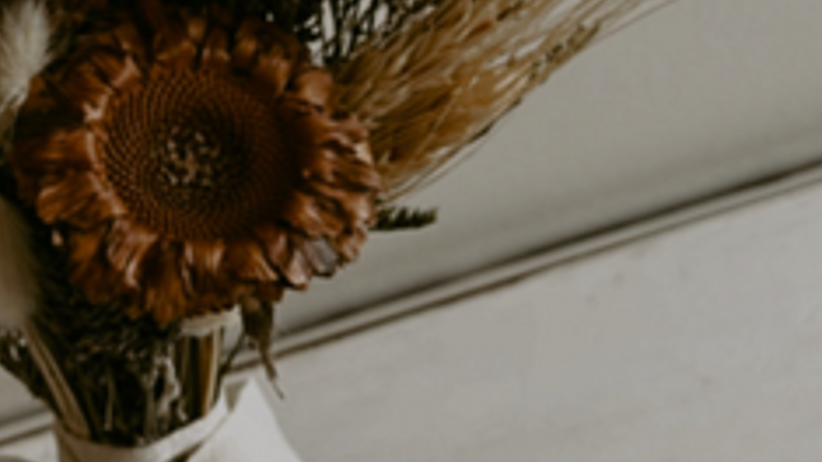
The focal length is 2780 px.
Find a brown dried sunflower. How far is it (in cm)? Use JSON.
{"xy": [194, 166], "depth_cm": 50.7}
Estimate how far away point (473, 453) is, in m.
0.723
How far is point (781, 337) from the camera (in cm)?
74.5
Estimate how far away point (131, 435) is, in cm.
57.4
